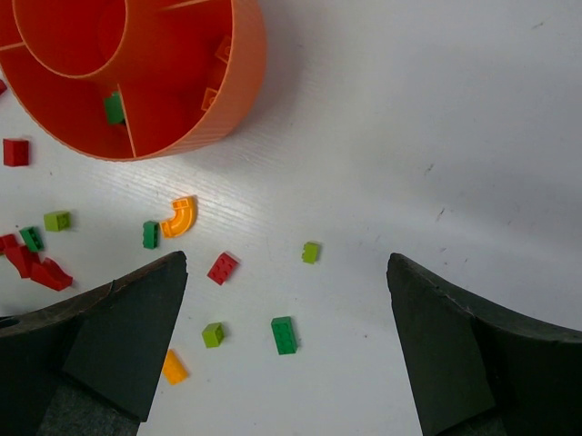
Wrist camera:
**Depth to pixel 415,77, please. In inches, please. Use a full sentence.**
The distance between the lens and pixel 415,77 is 10.1 in.

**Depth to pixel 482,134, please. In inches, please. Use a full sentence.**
The distance between the lens and pixel 482,134 is 10.2 in.

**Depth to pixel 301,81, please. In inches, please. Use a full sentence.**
The distance between the lens and pixel 301,81 is 10.7 in.

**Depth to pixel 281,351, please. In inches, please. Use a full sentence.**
The distance between the lens and pixel 281,351 is 12.4 in.

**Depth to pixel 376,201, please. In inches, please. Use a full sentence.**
The distance between the lens and pixel 376,201 is 11.1 in.

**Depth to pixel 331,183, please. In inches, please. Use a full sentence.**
The distance between the lens and pixel 331,183 is 11.2 in.

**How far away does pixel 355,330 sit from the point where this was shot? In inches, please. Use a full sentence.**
Pixel 355,330 sits 12.2 in from the camera.

